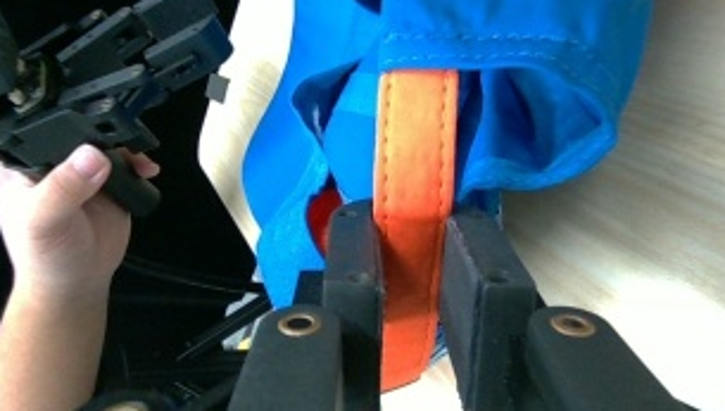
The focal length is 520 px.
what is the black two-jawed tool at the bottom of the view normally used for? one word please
gripping

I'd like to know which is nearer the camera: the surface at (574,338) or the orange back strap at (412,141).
surface at (574,338)

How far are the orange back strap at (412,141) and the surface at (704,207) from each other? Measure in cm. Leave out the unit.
7.6

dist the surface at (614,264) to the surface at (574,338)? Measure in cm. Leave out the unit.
7.7

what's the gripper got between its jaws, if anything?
an orange strap

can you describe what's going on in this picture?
a black gripper is closed around an orange strap with stitched edges, next to some bright blue fabric on a light wood-look surface. on the left, a person's hand is holding a black mechanical device against a dark background.

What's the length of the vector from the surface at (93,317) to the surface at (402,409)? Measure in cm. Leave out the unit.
22.8

